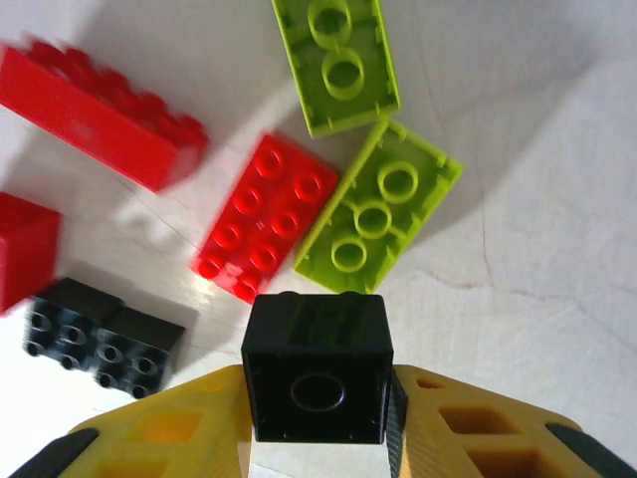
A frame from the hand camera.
### Cutting away the image from the top down, is the red lego near (267, 217) gone before the small black lego near (317, 369)?
Yes

### Suppose someone stood far beyond both objects, looking straight back toward the camera. Which would be nearer to them, the small black lego near (317, 369) or the red lego near (267, 217)?
The red lego

### If pixel size alone were used to judge real size, would that method underestimate or overestimate the small black lego near (317, 369) relative to the red lego near (267, 217)?
Overestimate

